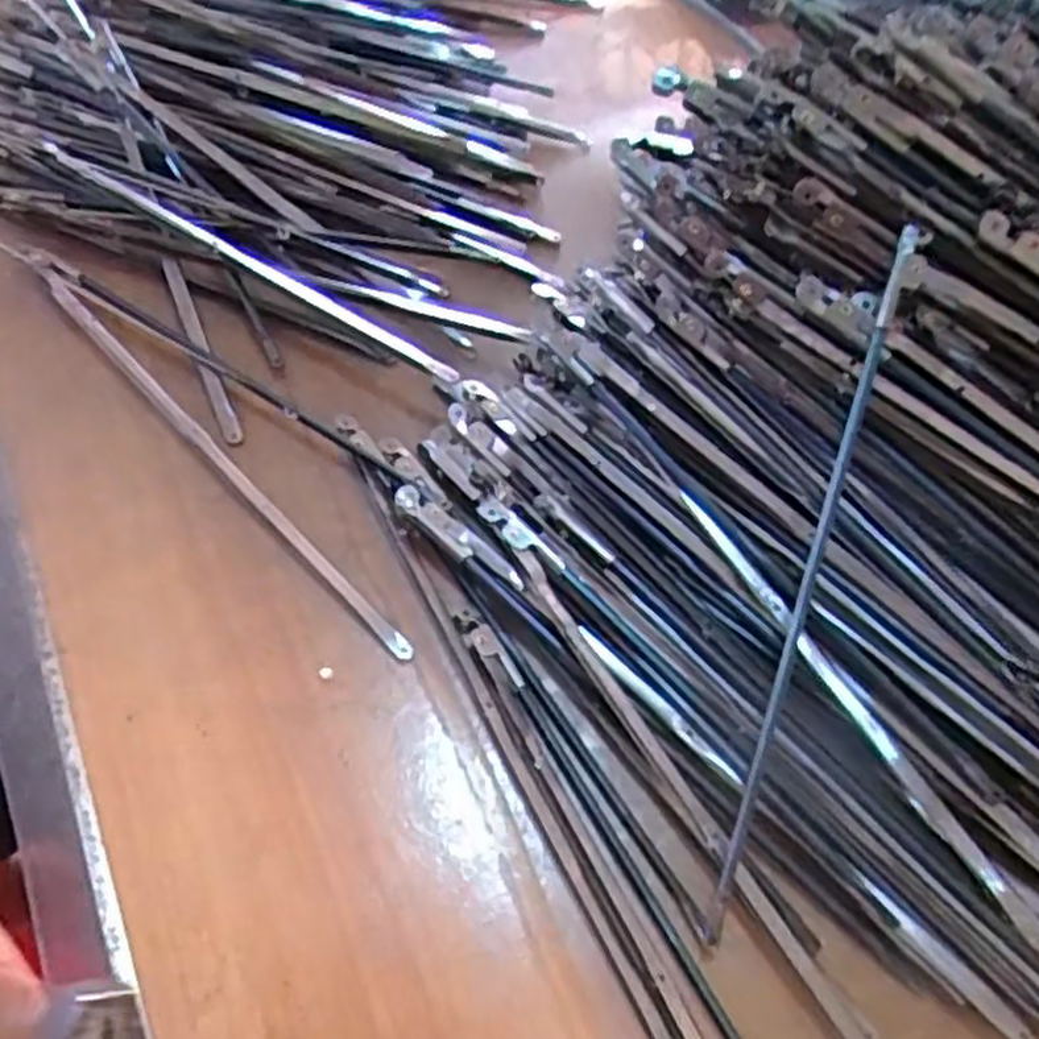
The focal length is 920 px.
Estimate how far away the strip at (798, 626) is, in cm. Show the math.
Opposite edges: (913, 221), (709, 942)
True span ≈ 17.3 cm
Span in the image = √((913 − 709)² + (942 − 221)²) = 749 px
Depth = focal length × true span ÷ span in the image = 920 × 17.3 ÷ 749 = 21.2 cm
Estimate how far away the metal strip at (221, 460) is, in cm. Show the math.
Opposite edges: (35, 263), (410, 661)
True span ≈ 15.9 cm
Span in the image = √((410 − 35)² + (661 − 263)²) = 547 px
Depth = focal length × true span ÷ span in the image = 920 × 15.9 ÷ 547 = 26.7 cm
